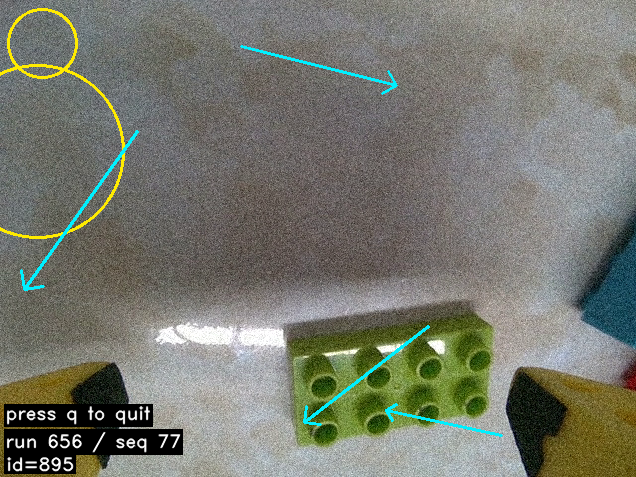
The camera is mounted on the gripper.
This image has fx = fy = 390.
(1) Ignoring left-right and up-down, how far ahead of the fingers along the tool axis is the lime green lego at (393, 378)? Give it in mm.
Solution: 14mm.
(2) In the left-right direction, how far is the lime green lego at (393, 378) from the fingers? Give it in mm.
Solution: Right 22mm.
